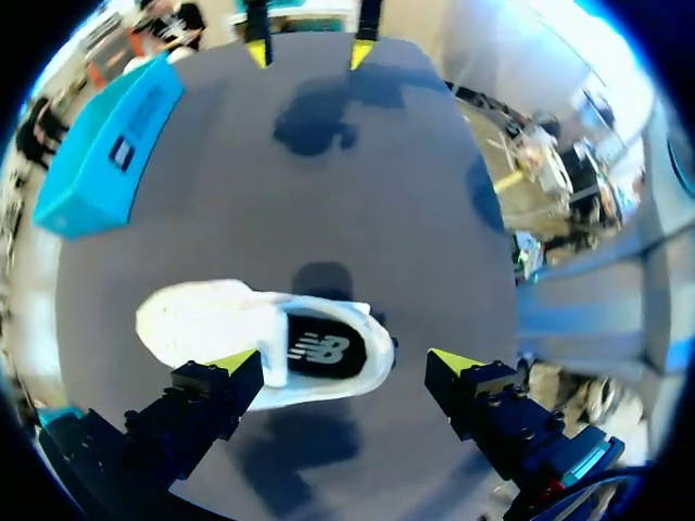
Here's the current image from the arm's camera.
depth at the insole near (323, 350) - 21.2 centimetres
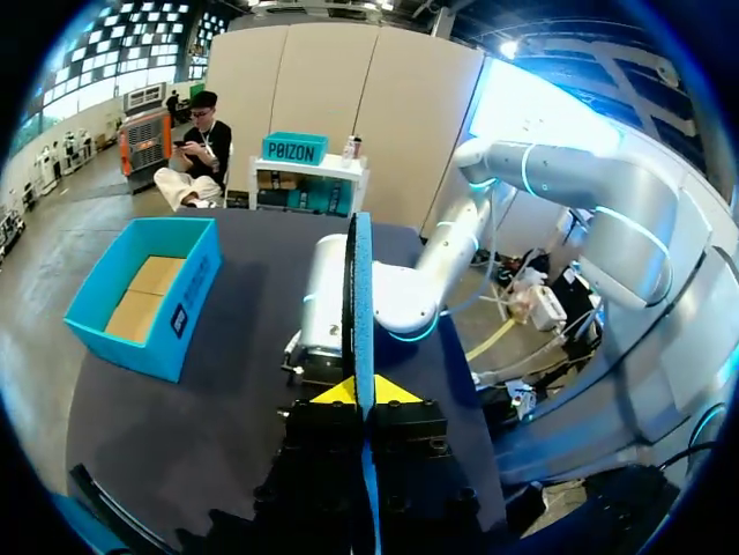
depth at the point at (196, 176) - 141.6 centimetres
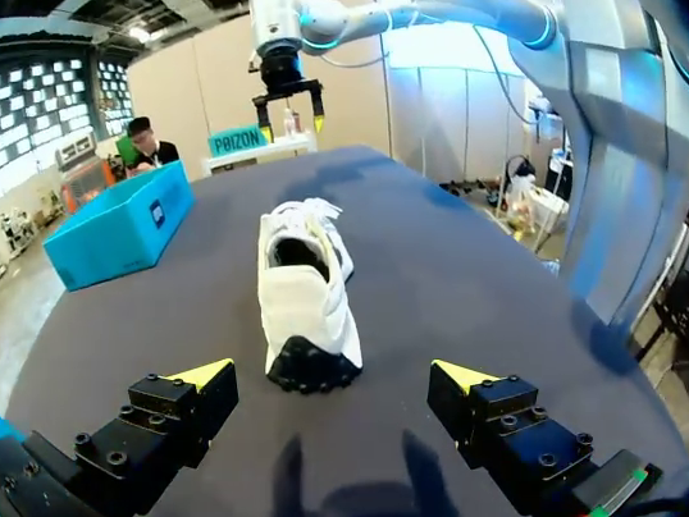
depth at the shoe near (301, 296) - 17.9 centimetres
